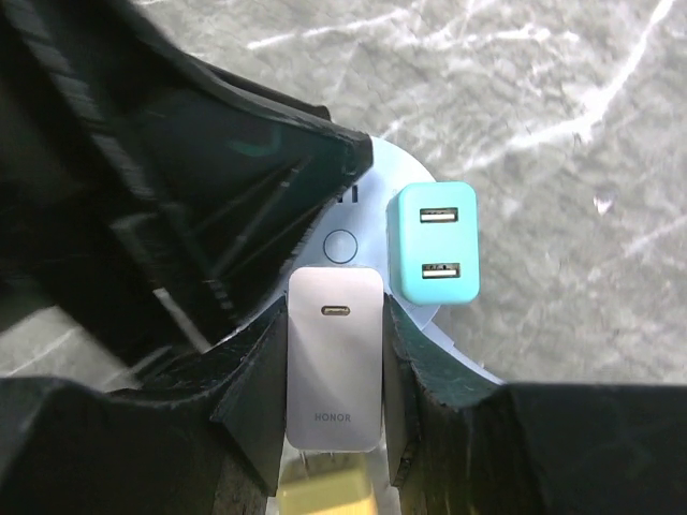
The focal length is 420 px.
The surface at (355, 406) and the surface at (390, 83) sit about 0.16 meters from each other.
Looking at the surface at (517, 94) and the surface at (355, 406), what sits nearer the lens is the surface at (355, 406).
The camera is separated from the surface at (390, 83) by 0.21 meters.
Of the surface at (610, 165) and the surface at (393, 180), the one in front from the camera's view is the surface at (393, 180).
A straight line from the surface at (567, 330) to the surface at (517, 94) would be 0.12 meters long.
